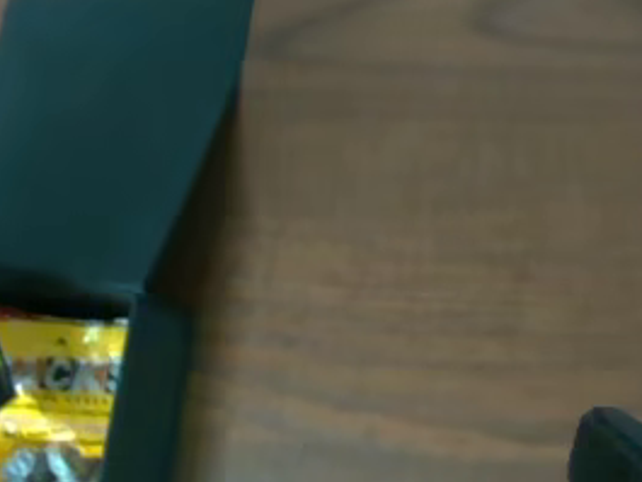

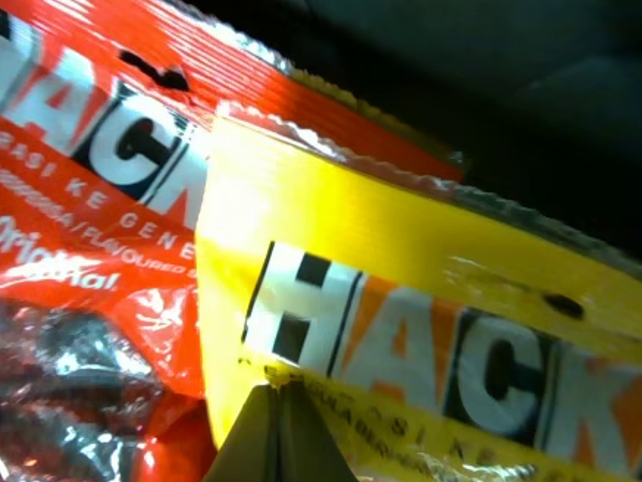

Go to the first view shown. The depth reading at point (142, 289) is 0.395 meters.
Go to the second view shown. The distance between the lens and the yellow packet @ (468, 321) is 0.086 meters.
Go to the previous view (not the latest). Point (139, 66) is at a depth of 0.525 meters.
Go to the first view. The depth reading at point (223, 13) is 0.527 meters.
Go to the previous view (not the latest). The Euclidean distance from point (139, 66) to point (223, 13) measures 0.069 meters.
